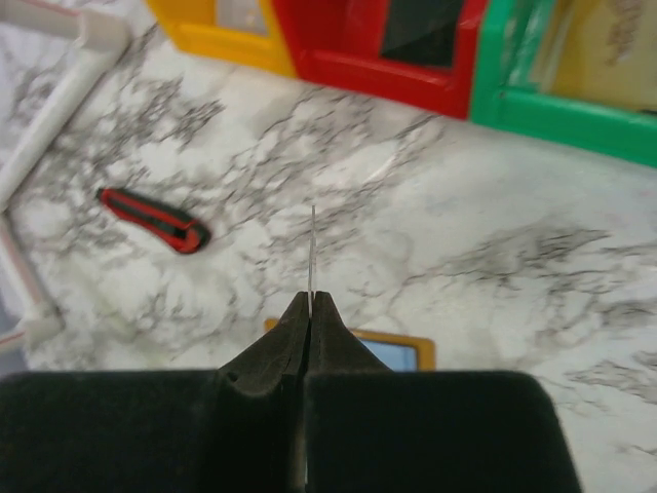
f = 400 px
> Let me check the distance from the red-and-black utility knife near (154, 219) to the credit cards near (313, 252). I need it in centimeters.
17.7 cm
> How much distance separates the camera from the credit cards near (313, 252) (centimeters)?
34.3 cm
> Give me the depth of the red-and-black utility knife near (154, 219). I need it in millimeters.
404 mm
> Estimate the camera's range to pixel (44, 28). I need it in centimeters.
32.4 cm
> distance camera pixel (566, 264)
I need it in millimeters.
258 mm
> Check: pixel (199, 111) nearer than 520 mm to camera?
Yes
